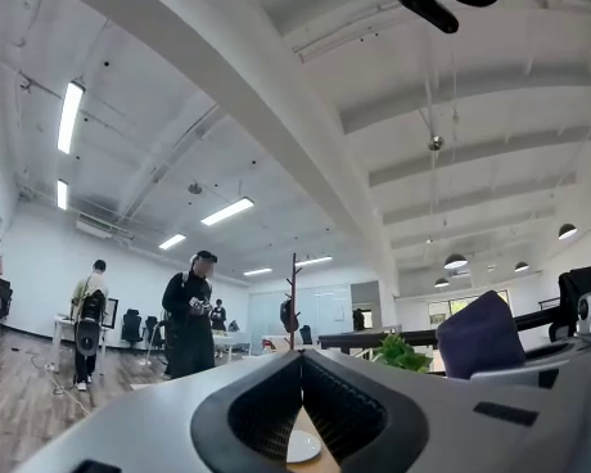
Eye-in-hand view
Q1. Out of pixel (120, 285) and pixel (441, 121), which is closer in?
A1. pixel (441, 121)

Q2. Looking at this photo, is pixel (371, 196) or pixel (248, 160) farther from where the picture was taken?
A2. pixel (371, 196)

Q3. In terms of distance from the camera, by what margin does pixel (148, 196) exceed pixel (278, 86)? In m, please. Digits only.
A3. 2.38

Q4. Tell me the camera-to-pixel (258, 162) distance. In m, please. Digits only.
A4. 3.27

